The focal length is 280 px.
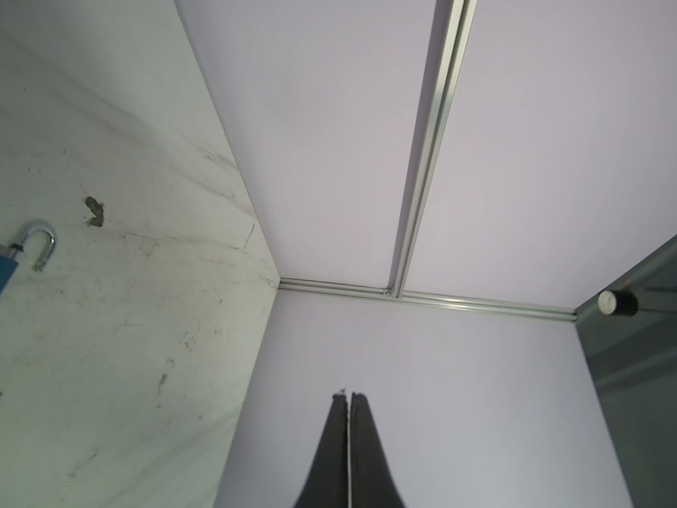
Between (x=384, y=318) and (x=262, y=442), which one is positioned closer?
(x=262, y=442)

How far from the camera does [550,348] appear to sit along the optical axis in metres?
0.823

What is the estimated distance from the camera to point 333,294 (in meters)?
0.970

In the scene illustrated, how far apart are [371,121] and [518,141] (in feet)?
0.837

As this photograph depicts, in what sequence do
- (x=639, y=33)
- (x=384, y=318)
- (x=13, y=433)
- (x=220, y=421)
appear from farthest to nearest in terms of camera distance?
(x=384, y=318) → (x=220, y=421) → (x=639, y=33) → (x=13, y=433)

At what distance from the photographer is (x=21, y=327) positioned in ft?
0.865

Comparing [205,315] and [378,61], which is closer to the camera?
[378,61]

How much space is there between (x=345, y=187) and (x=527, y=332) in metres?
0.707

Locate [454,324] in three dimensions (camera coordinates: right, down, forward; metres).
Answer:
(0.367, 0.206, 0.886)

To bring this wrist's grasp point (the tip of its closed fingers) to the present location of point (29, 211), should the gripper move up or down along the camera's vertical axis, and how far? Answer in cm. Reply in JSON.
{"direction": "up", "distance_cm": 8.5}

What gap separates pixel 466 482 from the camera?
0.678 metres

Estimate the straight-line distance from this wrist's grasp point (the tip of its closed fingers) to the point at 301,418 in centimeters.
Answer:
78.2

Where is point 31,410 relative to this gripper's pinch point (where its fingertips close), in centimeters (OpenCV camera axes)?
(-28.5, 8.5, 18.3)

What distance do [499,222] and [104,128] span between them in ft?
2.248

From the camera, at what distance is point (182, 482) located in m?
0.520

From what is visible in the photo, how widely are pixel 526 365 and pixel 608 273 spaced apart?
314mm

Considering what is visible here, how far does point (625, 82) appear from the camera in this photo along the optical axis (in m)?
0.381

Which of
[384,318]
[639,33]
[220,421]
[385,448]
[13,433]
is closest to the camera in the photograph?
[13,433]

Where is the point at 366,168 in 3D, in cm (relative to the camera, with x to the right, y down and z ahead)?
(5.9, -16.5, 58.6)

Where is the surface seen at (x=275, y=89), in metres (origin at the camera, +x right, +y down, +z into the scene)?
(-0.108, -0.265, 0.494)

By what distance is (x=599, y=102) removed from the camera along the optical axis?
405 mm

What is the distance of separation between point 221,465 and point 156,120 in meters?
0.665

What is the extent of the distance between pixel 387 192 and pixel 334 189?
0.118 m

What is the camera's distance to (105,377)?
349 millimetres

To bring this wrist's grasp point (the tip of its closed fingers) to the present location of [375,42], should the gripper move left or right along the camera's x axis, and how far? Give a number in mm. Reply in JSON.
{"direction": "right", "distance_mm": 52}

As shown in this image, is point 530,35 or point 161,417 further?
point 161,417

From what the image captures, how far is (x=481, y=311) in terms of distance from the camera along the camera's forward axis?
2.934 ft
